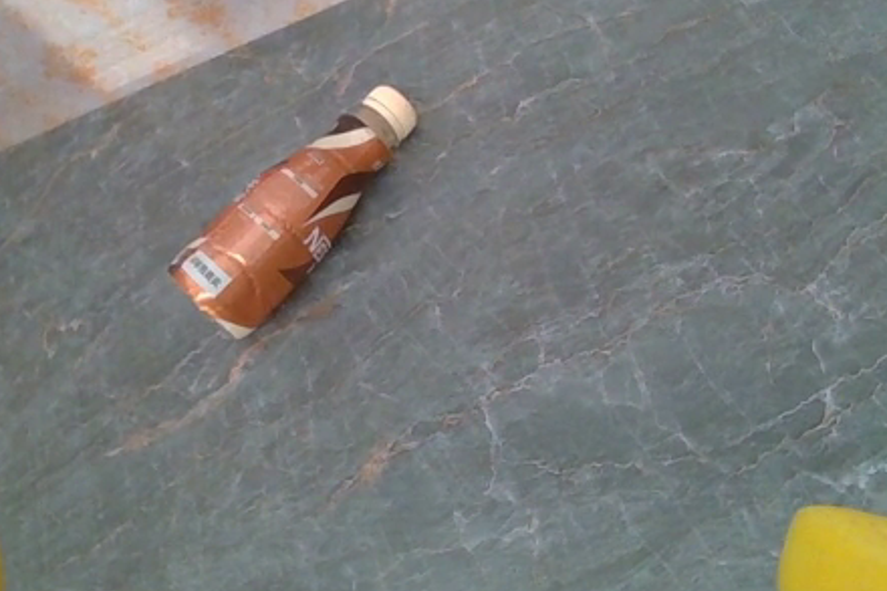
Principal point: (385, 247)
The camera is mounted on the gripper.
Hey, could you tell me where the orange-brown bottle sits relative to the gripper camera? Give me x, y, z in millimetres, with the axes defined as x right, y down, z forward. -> (-52, -12, 418)
